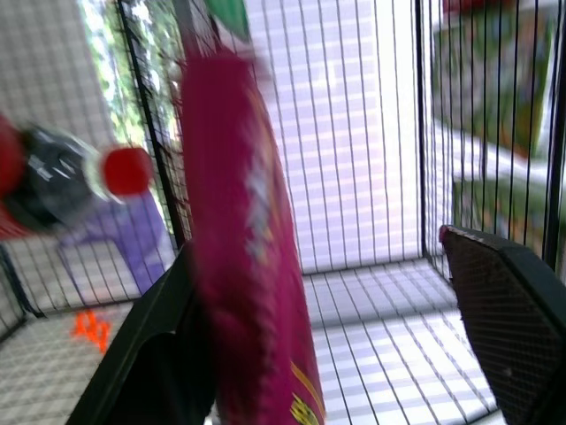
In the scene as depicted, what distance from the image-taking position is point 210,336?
6.6 cm

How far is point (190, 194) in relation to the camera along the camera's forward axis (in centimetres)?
6.2

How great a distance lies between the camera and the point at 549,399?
0.201ft

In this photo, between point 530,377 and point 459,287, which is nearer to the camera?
point 530,377

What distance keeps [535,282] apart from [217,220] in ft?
0.199

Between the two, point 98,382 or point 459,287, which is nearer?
point 98,382

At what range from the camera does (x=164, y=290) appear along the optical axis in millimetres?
66

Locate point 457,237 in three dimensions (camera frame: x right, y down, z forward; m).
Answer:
(0.047, 0.007, 0.091)

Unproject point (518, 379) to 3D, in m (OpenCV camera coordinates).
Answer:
(0.048, 0.033, 0.068)

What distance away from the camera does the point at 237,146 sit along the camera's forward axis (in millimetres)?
61

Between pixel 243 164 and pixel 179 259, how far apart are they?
0.087 feet

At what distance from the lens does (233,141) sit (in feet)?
0.199

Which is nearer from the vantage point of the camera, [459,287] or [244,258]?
[244,258]

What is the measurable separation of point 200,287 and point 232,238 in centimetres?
1.2

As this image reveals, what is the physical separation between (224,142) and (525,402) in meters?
0.076

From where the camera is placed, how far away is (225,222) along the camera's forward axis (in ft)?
0.201

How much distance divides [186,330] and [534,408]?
6.7cm

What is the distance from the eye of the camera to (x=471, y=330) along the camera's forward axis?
85 mm

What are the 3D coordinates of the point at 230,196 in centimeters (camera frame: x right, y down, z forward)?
(-0.8, -0.3, 6.1)

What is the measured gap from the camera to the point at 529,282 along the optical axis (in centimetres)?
6.5

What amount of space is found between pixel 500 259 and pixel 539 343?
0.056 feet
